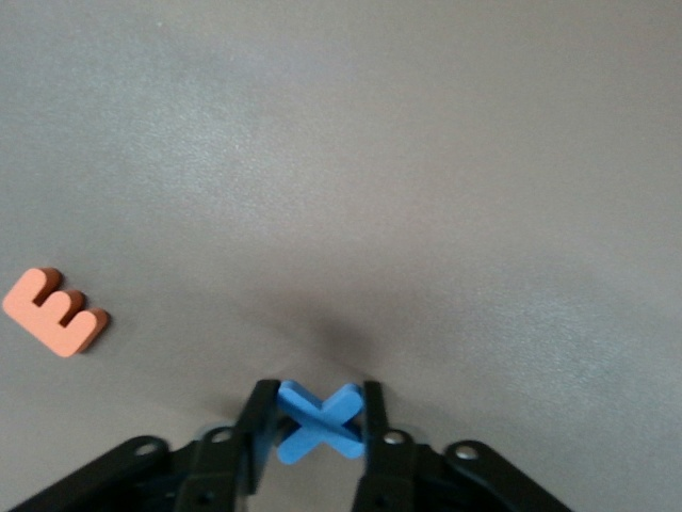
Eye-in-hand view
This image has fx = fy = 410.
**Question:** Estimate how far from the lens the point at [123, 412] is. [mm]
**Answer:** 159 millimetres

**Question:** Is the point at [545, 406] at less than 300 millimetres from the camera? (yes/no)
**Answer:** yes

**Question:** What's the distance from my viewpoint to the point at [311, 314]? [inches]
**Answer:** 6.2 inches

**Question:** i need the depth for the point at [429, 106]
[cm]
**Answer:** 15.0 centimetres

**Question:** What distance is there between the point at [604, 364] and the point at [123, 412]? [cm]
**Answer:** 18.8 centimetres

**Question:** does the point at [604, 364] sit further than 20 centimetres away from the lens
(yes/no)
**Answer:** no

